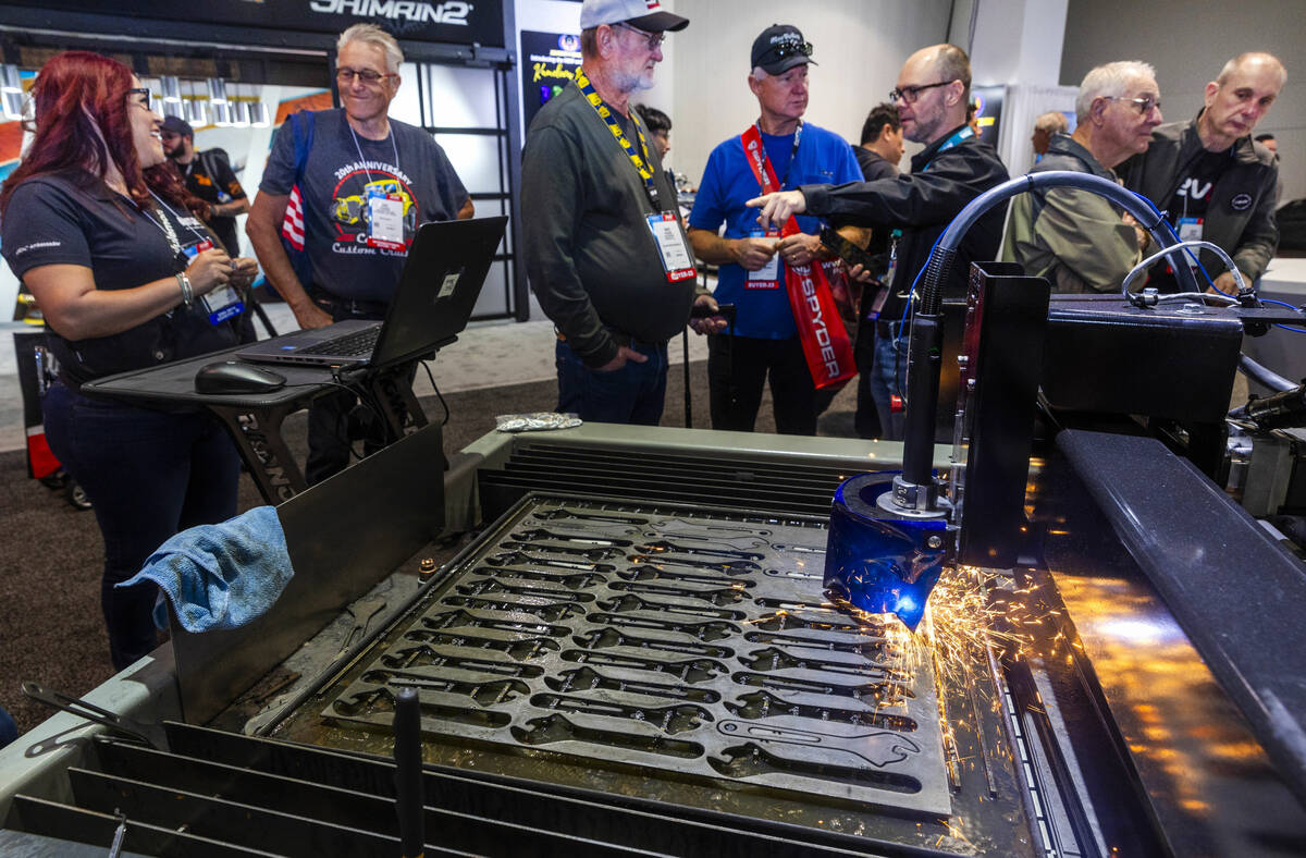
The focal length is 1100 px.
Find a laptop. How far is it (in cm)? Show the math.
Pixel: (410, 308)
Edges: (248, 360), (507, 222)
Size in the image = sqrt((507 - 248)^2 + (360 - 222)^2) = 293 px
Physical size ≈ 46.4 cm
Distance from the camera = focal length * physical size / size in the image = 1100 * 46.4 / 293 = 174.2 cm
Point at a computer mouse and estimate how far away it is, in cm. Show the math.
Pixel: (236, 379)
Edges: (195, 378), (285, 380)
Size in the image = sqrt((285 - 195)^2 + (380 - 378)^2) = 90 px
Physical size ≈ 12.6 cm
Distance from the camera = focal length * physical size / size in the image = 1100 * 12.6 / 90 = 154.0 cm
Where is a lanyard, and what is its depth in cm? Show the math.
Pixel: (621, 136)
Edges: (577, 68), (661, 209)
Size in the image = sqrt((661 - 577)^2 + (209 - 68)^2) = 164 px
Physical size ≈ 38.4 cm
Distance from the camera = focal length * physical size / size in the image = 1100 * 38.4 / 164 = 257.6 cm
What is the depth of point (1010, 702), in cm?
122.5
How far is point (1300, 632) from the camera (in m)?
0.819
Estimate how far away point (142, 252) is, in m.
2.144
